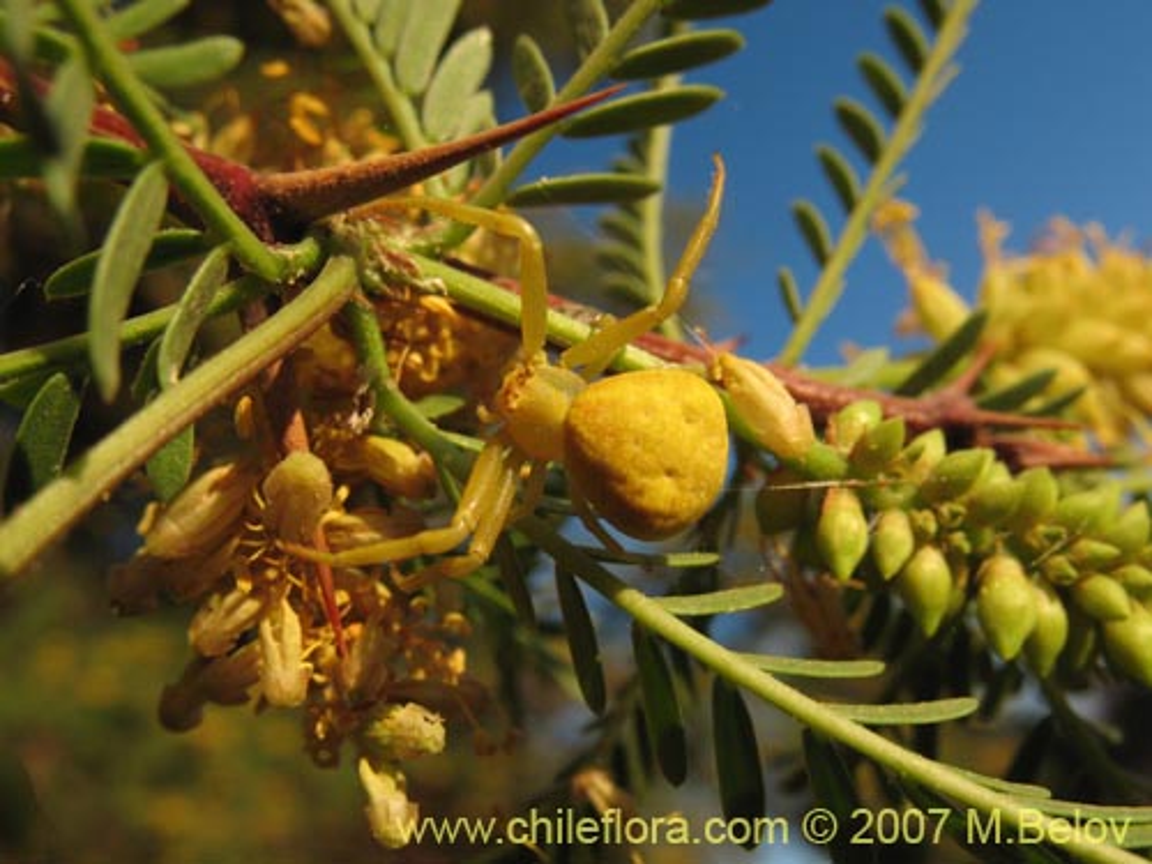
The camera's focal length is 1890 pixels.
- What's the actual width across the yellow crab spider? Tell me briefly.
- The estimated width of the yellow crab spider is 0.6 inches.
- how far away is the yellow crab spider from the camera in this shot
Tell me briefly.
- The yellow crab spider appears at a camera distance of 2.7 inches.
